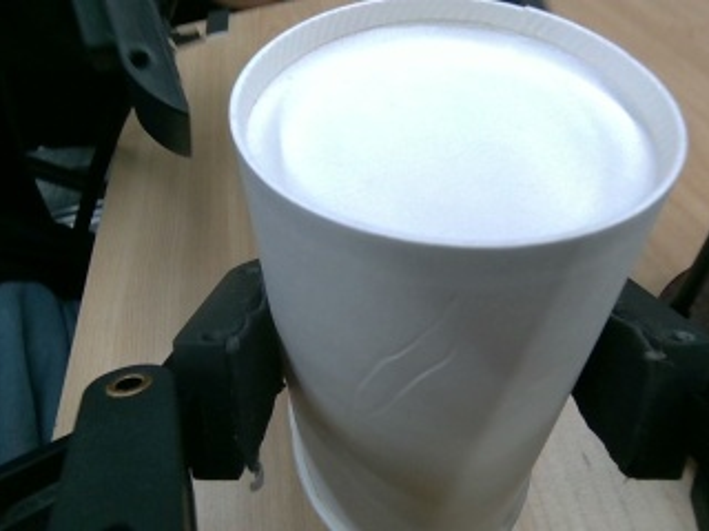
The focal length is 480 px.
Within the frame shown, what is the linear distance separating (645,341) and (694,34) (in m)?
0.36

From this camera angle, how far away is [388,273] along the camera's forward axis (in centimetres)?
5.0

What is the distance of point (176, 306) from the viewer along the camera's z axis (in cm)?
24.6

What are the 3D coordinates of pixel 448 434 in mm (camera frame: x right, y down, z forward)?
(14, 25, 69)

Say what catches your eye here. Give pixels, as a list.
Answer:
- white cup (444, 222)

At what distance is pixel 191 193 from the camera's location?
0.30 meters

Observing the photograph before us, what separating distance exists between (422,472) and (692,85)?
0.33 metres

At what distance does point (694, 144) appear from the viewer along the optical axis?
10.03 inches

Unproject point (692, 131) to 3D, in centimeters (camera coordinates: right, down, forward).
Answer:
(19.2, -7.6, 26.2)

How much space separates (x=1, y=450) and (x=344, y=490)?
0.592 feet

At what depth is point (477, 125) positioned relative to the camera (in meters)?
0.06

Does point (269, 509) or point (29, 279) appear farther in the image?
point (29, 279)

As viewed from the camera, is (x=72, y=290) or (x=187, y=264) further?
(x=72, y=290)

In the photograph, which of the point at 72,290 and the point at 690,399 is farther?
the point at 72,290

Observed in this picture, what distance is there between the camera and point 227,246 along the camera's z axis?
265 millimetres

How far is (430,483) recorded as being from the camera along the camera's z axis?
79mm

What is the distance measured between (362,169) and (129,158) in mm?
321

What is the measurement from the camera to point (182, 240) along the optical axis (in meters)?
0.28
